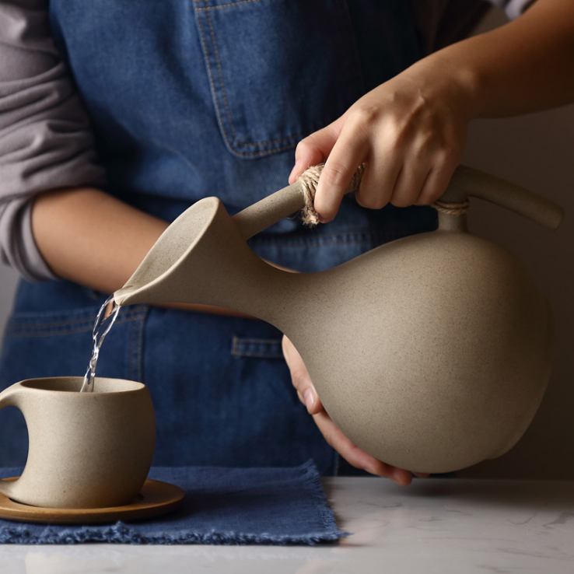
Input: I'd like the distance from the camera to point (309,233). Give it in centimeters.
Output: Estimated at 86.2 cm.
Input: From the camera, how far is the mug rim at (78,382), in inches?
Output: I'd estimate 27.4 in.
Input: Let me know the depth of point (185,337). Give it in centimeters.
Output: Approximately 88.8 cm.
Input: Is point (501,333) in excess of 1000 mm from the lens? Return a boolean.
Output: false
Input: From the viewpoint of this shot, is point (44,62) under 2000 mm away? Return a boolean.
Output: true
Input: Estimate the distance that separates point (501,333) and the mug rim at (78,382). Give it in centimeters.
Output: Roughly 26.7 cm in a straight line.
